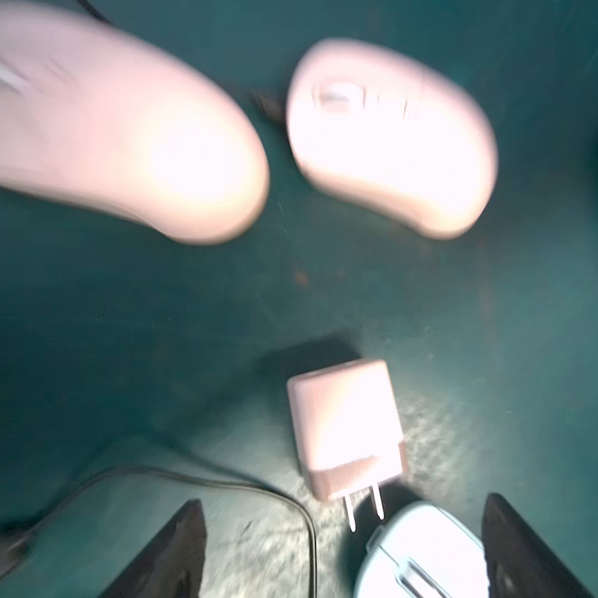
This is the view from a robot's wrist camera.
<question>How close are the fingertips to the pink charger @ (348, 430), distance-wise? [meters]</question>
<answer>0.049 m</answer>
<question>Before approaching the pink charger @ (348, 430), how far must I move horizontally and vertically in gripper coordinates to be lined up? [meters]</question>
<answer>0.002 m right and 0.023 m down</answer>
